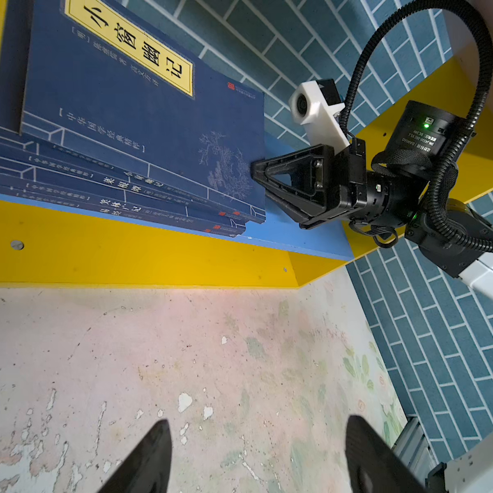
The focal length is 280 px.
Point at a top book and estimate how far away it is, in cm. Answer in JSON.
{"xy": [127, 101], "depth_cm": 19.0}
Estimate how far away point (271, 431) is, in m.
0.409
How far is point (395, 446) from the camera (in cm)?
63.5
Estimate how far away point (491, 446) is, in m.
0.391
